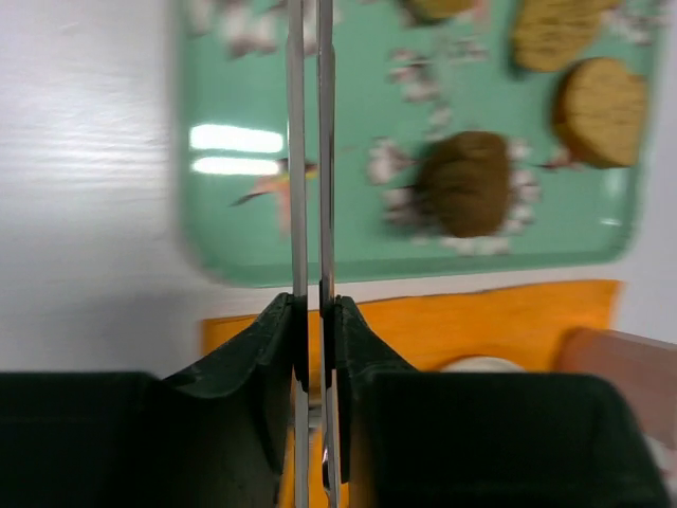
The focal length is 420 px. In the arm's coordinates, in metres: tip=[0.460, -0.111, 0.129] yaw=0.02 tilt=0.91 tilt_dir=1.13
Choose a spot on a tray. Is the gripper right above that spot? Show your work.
Tray: at (415, 85)
Going straight down, the gripper lands at: (229, 270)
Error right in the image ≈ 0.130 m
Error up in the image ≈ 0.124 m
Image right, in the arm's axes = (cos(yaw), sin(yaw)) = (cos(0.02), sin(0.02)) = (1.000, 0.020)
Image up, in the arm's axes = (-sin(yaw), cos(yaw)) = (-0.020, 1.000)
Move = error right × image right + error up × image up = 0.130 × (1.000, 0.020) + 0.124 × (-0.020, 1.000) = (0.128, 0.127) m
New position = tip + move = (0.460, -0.111) + (0.128, 0.127) = (0.588, 0.016) m
Length of the move = √(0.128² + 0.127²) = 0.180 m
Lined up (within 0.02 m)? 0.180 ≥ 0.02, so no
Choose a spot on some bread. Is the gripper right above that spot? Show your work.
Bread: at (600, 103)
Going straight down, the gripper lands at: (229, 270)
Error right in the image ≈ 0.313 m
Error up in the image ≈ 0.131 m
Image right, in the arm's axes = (cos(yaw), sin(yaw)) = (cos(0.02), sin(0.02)) = (1.000, 0.020)
Image up, in the arm's axes = (-sin(yaw), cos(yaw)) = (-0.020, 1.000)
Move = error right × image right + error up × image up = 0.313 × (1.000, 0.020) + 0.131 × (-0.020, 1.000) = (0.310, 0.137) m
New position = tip + move = (0.460, -0.111) + (0.310, 0.137) = (0.770, 0.026) m
Length of the move = √(0.310² + 0.137²) = 0.339 m
Lined up (within 0.02 m)? 0.339 ≥ 0.02, so no
